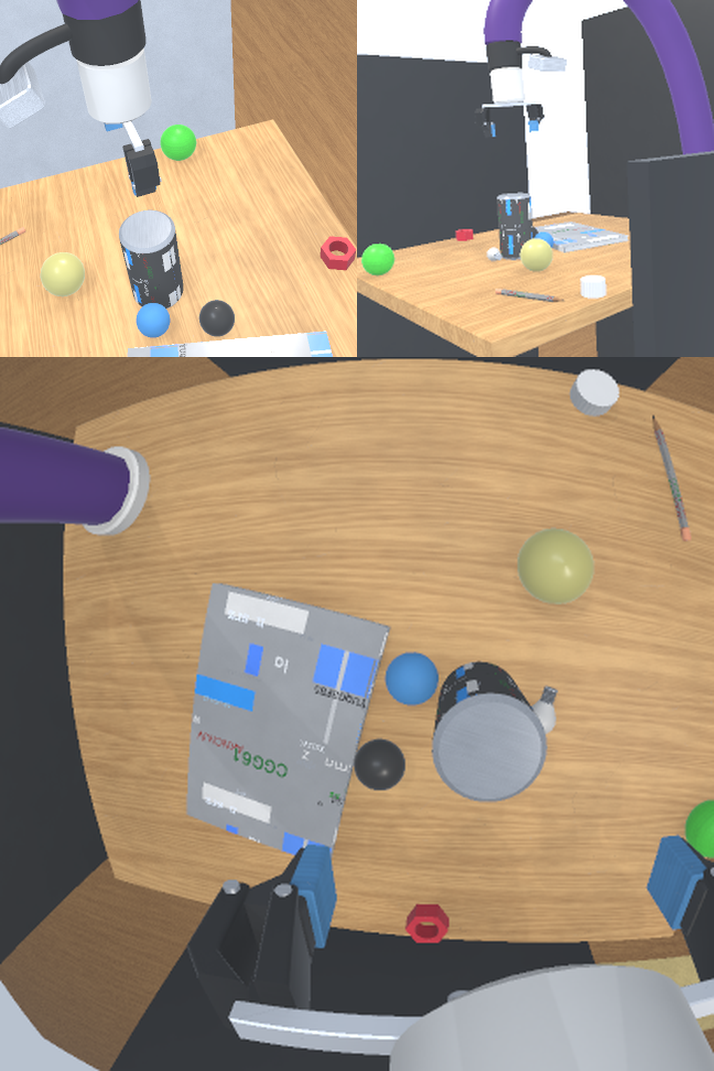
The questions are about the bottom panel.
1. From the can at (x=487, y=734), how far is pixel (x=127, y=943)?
258.3 cm
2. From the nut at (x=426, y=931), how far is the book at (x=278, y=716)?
26.7 cm
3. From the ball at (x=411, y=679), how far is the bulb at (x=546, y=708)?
10.9 cm
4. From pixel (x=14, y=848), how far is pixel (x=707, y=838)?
73.8 cm
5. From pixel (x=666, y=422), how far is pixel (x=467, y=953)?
81.0 cm
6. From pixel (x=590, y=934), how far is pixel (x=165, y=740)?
50.3 cm
